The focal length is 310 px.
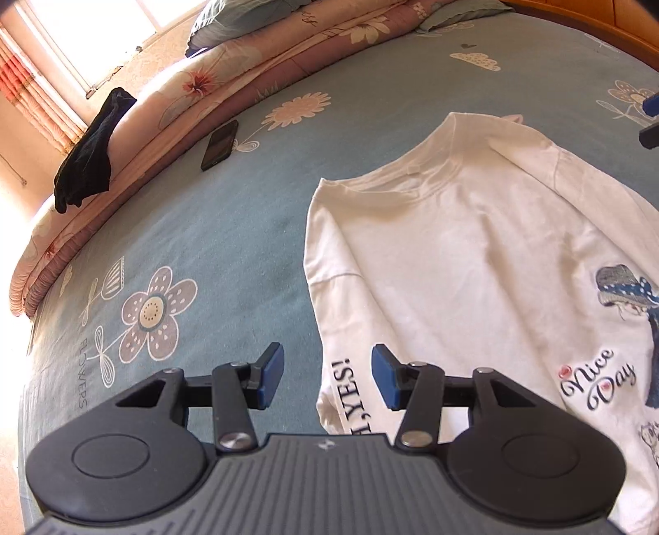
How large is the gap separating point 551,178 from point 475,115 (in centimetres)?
12.1

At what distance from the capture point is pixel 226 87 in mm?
636

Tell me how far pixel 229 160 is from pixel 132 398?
22.25 inches

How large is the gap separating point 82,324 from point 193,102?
582 millimetres

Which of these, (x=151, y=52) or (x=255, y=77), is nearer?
(x=255, y=77)

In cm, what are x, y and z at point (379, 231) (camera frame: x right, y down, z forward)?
(5.8, -4.9, 32.4)

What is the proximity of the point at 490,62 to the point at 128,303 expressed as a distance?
82.6cm

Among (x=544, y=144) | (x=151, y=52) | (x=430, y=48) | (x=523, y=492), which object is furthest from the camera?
(x=151, y=52)

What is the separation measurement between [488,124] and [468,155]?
0.053 metres

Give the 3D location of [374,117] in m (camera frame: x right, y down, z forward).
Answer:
(0.080, -0.261, 0.450)

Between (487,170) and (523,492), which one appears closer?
(523,492)

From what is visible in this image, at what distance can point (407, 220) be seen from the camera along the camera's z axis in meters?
0.320

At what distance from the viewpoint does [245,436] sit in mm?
61

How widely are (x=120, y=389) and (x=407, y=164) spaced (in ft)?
1.652

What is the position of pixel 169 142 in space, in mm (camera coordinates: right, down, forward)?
(-402, -348, 661)

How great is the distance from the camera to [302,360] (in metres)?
0.277

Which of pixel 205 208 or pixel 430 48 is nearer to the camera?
pixel 205 208

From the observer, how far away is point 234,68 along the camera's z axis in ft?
1.984

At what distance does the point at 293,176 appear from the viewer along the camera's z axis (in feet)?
1.426

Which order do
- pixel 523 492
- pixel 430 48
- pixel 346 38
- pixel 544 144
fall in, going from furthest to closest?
1. pixel 346 38
2. pixel 430 48
3. pixel 544 144
4. pixel 523 492

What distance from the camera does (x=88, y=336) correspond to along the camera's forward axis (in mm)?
450

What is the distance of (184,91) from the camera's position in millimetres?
592

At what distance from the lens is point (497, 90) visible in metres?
0.383
